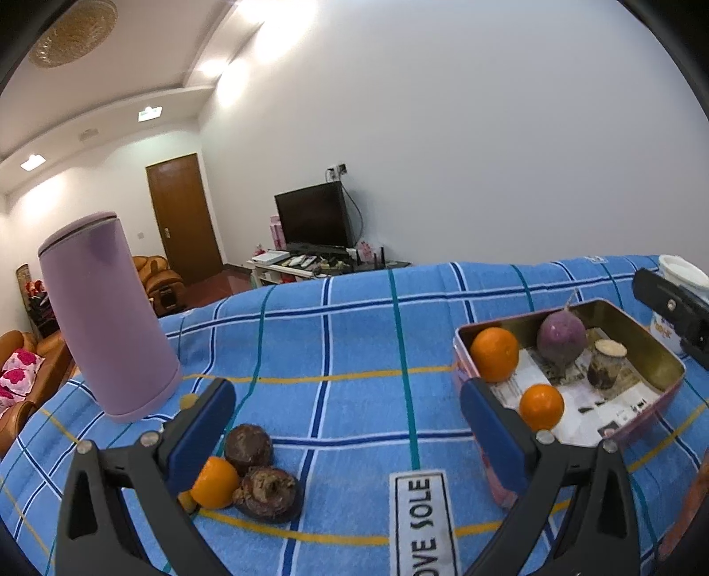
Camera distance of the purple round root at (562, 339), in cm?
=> It's about 17.9 cm away.
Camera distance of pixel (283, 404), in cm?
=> It's about 23.2 cm away.
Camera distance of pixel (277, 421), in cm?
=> It's about 21.4 cm away.
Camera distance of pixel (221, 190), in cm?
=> It's about 330.8 cm away.
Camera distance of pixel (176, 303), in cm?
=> It's about 277.3 cm away.
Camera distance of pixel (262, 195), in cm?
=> It's about 252.2 cm away.
